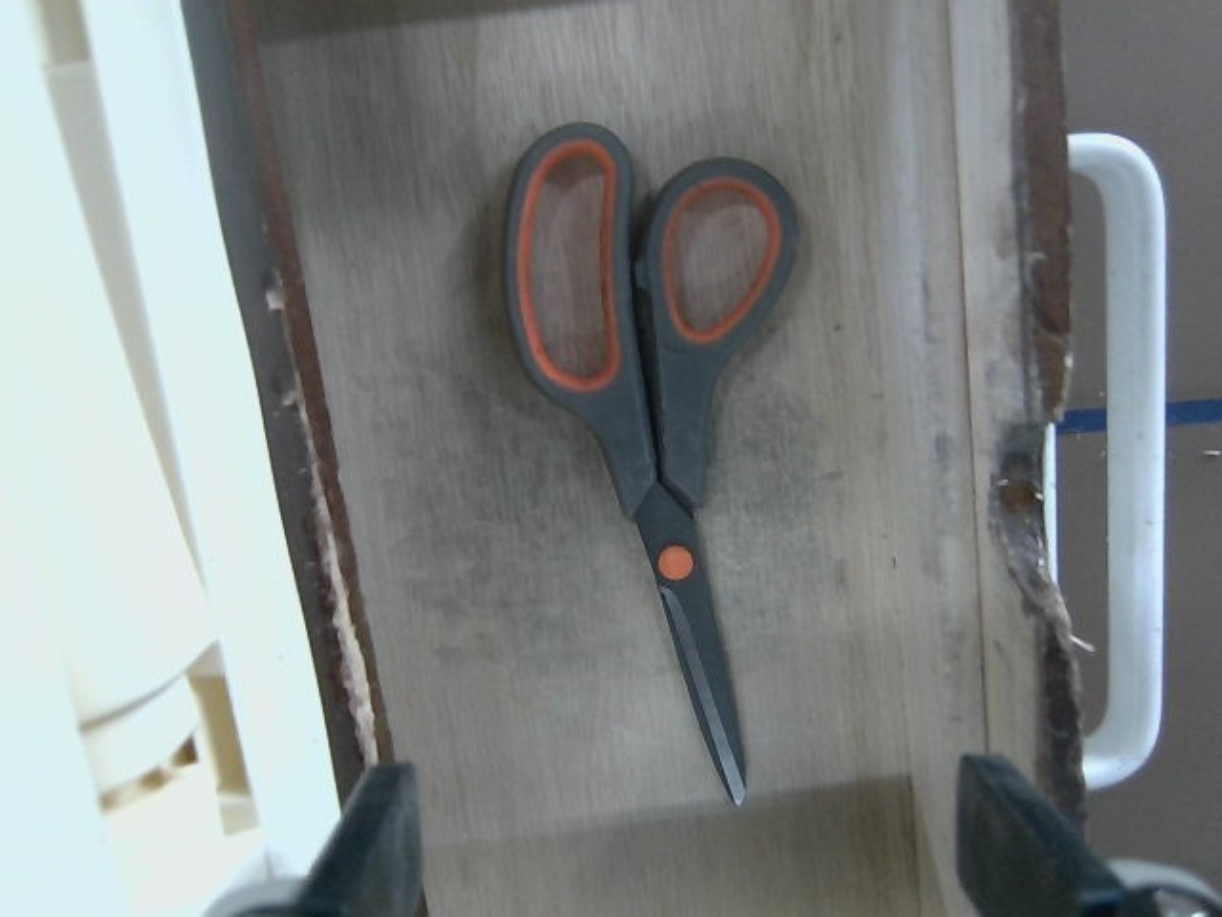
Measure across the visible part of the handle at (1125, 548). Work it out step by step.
Real span ~ 16.1 cm
Edges: (1115, 137), (1131, 775)
Apparent span = sqrt((1131 - 1115)**2 + (775 - 137)**2) = 638 px
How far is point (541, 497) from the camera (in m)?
0.253
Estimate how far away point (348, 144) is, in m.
0.235
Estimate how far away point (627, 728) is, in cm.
26.7
